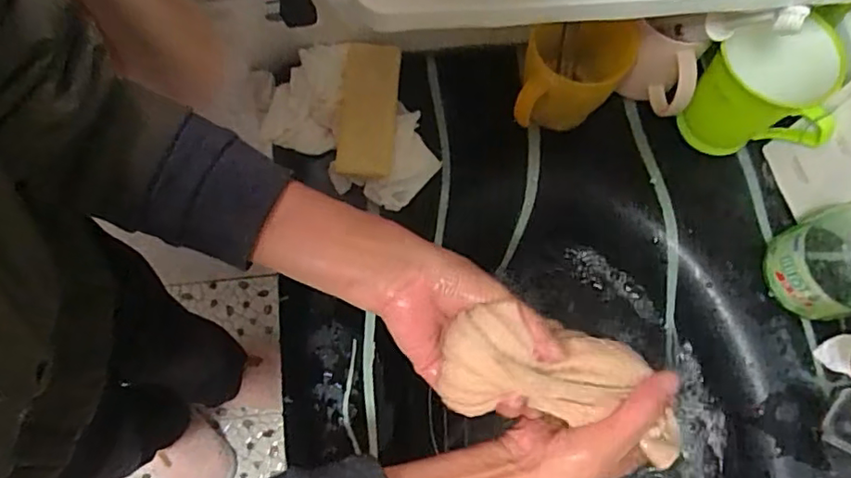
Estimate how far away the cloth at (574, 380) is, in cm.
40.6
